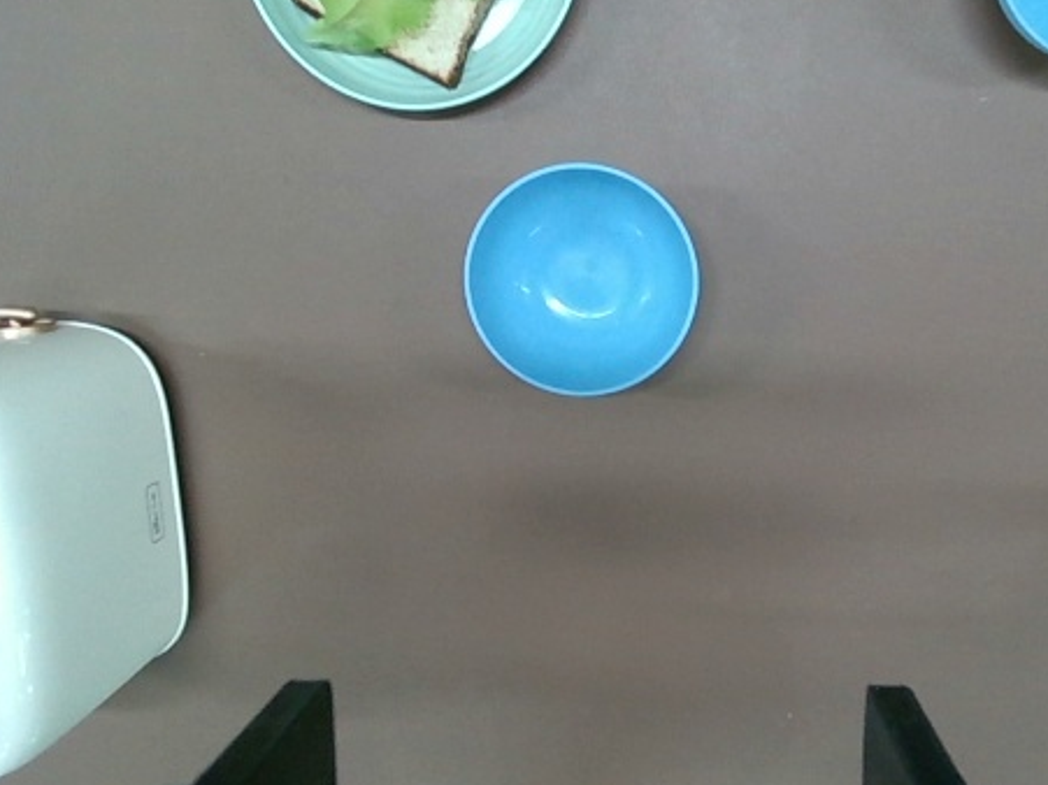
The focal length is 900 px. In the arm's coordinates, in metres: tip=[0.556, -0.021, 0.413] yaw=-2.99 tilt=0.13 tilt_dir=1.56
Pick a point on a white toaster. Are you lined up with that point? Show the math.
White toaster: at (38, 519)
Spot straight below the gripper: (656, 329)
Error right in the picture ≈ -0.316 m
Error up in the picture ≈ -0.074 m
Picture right, in the arm's axes = (cos(yaw), sin(yaw)) = (cos(-2.99), sin(-2.99)) = (-0.989, -0.151)
Picture up, in the arm's axes = (-sin(yaw), cos(yaw)) = (0.151, -0.989)
Move = error right · picture right + error up · picture up = -0.316 · (-0.989, -0.151) + (-0.074) · (0.151, -0.989) = (0.301, 0.121) m
New position = tip + move = (0.556, -0.021) + (0.301, 0.121) = (0.857, 0.100) m
Distance to move = √(0.301² + 0.121²) = 0.324 m
Lined up (within 0.02 m)? 0.324 ≥ 0.02, so no
